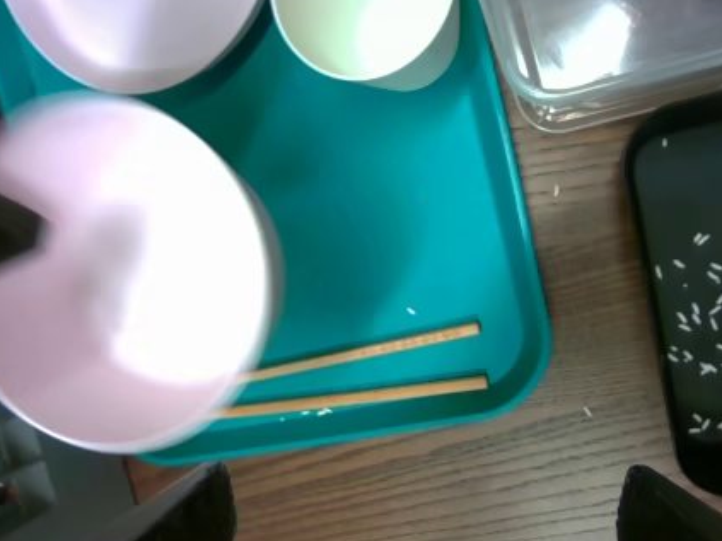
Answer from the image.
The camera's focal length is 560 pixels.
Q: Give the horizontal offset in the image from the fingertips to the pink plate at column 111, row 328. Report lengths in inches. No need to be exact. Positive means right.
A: -5
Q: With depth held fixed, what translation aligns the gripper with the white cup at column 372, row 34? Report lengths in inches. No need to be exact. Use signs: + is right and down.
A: [-1, -3]
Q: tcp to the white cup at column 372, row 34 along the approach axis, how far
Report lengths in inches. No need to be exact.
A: 7
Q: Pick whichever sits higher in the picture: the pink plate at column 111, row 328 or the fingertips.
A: the pink plate at column 111, row 328
